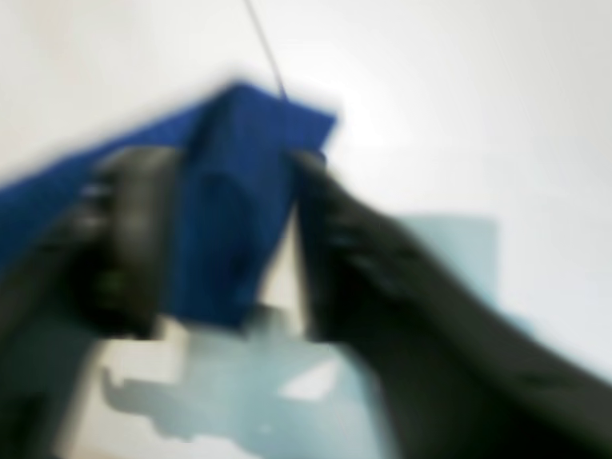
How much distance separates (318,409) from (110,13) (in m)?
0.16

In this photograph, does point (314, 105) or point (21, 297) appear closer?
point (21, 297)

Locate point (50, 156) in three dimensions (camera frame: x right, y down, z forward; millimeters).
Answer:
(-103, -30, 161)

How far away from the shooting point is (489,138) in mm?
145

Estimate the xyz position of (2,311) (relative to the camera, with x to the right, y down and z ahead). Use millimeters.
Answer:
(-46, 13, 60)

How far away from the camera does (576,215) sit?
143mm

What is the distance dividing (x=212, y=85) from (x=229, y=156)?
0.03m

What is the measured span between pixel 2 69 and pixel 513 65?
0.19 metres

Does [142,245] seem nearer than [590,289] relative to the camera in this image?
Yes

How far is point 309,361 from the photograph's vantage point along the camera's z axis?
0.15 m

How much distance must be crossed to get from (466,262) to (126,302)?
105 millimetres

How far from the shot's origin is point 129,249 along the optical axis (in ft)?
0.27

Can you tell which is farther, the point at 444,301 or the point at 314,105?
the point at 314,105

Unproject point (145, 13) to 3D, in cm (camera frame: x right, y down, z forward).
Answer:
(-6.0, -8.2, 15.5)

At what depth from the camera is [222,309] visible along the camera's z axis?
0.496ft

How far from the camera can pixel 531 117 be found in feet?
0.47

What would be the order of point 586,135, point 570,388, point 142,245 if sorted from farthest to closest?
point 586,135 > point 142,245 > point 570,388

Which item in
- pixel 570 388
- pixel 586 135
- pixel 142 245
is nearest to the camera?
pixel 570 388

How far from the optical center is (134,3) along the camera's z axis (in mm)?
155

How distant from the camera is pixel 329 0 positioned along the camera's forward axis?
0.487ft

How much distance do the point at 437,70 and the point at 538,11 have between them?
32 mm

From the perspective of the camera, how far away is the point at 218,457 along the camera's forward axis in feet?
0.52

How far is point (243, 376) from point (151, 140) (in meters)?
0.09
